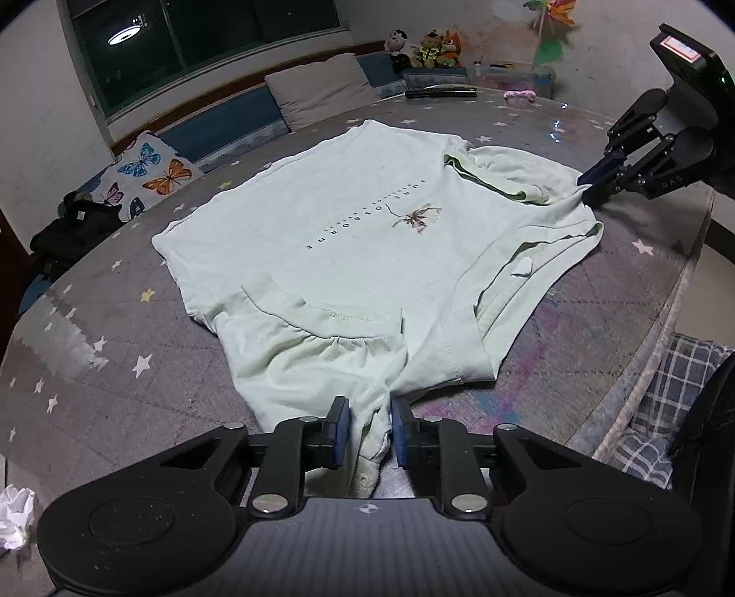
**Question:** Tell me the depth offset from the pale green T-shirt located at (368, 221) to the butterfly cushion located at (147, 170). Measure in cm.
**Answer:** 94.4 cm

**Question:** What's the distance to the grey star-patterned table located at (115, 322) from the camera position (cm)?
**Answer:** 28.7 cm

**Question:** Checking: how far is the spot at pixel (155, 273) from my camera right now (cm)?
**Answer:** 33.3 cm

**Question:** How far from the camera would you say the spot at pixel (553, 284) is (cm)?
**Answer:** 20.9 cm

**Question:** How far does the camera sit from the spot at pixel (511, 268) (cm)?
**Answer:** 21.6 cm

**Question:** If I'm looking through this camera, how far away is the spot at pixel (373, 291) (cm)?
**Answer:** 23.3 cm

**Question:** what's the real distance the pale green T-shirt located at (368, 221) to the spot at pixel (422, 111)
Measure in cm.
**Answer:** 40.2 cm

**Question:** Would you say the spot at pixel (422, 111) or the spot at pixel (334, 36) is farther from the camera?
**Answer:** The spot at pixel (334, 36)

